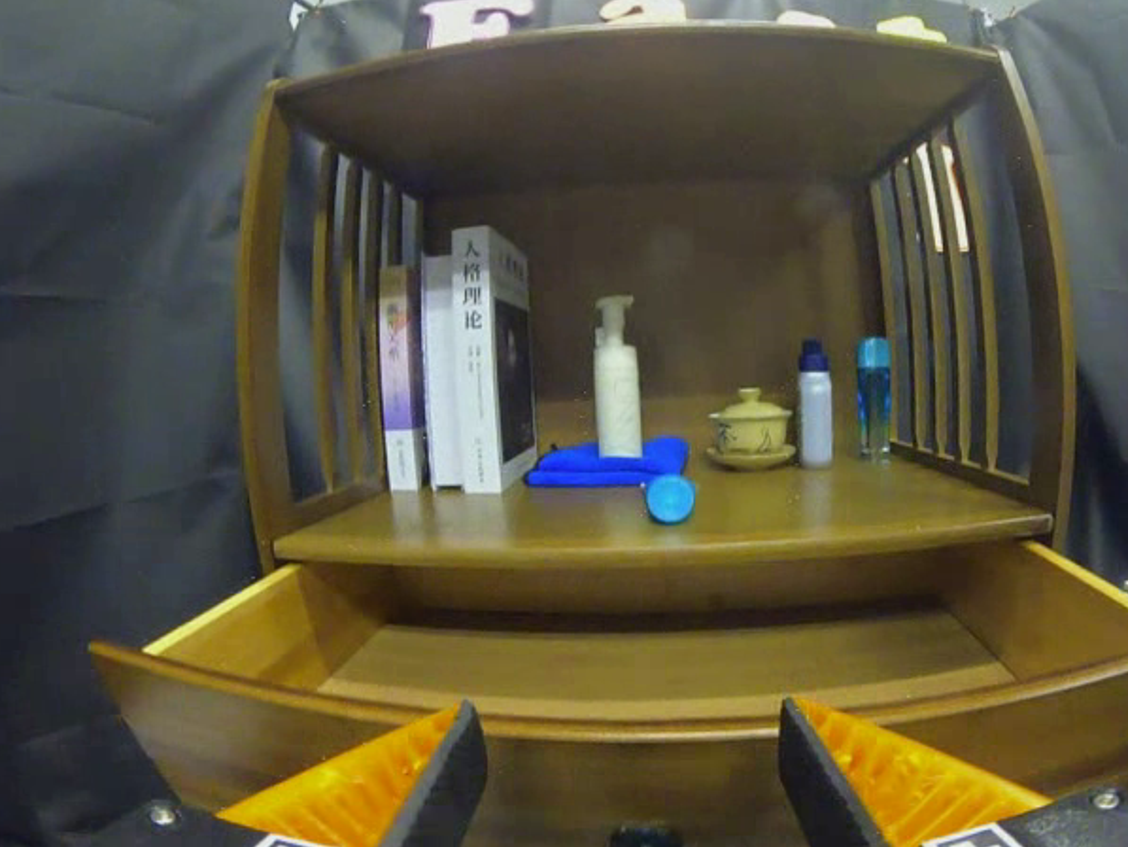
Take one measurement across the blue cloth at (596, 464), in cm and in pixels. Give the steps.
Physical span ~ 14.7 cm
Edges: (531, 470), (687, 458)
Span in the image = sqrt((687 - 531)**2 + (470 - 458)**2) = 156 px
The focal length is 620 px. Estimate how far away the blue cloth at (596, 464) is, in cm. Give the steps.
Distance = focal length * physical span / span in the image = 620 * 14.7 / 156 = 58.4 cm
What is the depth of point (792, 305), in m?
0.681
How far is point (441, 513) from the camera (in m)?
0.468
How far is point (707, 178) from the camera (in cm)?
64.6
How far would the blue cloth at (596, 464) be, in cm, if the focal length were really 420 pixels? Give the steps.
Distance = focal length * physical span / span in the image = 420 * 14.7 / 156 = 39.6 cm
